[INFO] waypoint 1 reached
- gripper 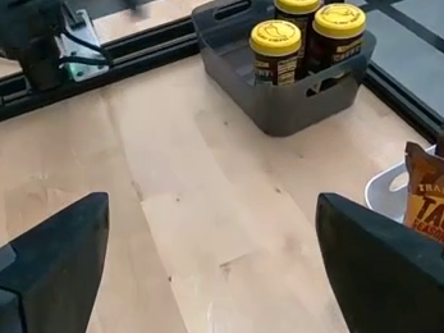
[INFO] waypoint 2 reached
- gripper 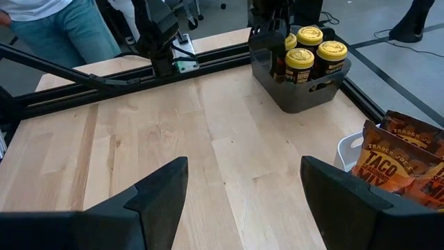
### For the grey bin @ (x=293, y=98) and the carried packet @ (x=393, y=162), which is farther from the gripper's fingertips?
The grey bin.

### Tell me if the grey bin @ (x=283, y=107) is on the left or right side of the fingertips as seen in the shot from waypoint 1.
Right.

